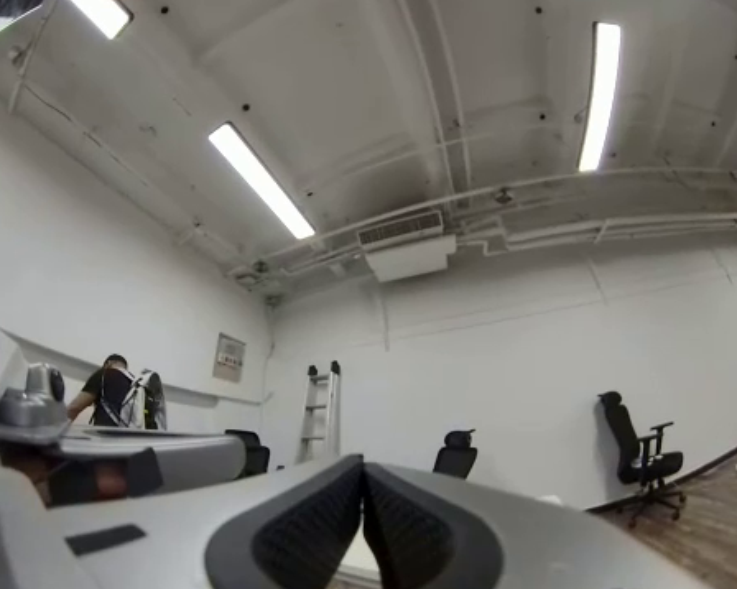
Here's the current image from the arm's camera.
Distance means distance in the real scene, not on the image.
(1) If I drew a straight line from point (x=241, y=326) to point (x=413, y=316), how long would it be?
Solution: 7.7 feet.
(2) Camera distance of point (x=262, y=463)?
Solution: 5.6 feet.
(3) camera to point (x=155, y=361) distance pls
Solution: 6.3 feet.
(4) Which one is less deep in the scene, point (x=298, y=328) or point (x=288, y=134)?
Solution: Point (x=288, y=134).
(5) Is point (x=413, y=316) in excess of 7 feet from the lens? Answer yes or no.
Solution: Yes.
(6) What's the straight distance from point (x=155, y=361) over to point (x=288, y=134)?
Solution: 8.4 feet.
